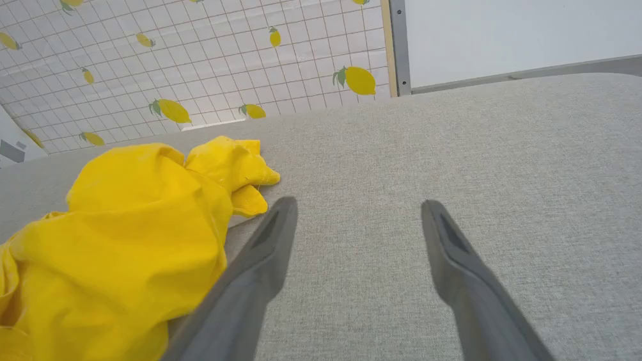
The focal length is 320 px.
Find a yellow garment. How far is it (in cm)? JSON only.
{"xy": [68, 298], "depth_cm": 16.4}
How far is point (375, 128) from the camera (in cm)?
35.4
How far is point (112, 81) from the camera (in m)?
0.930
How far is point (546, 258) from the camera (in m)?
0.198
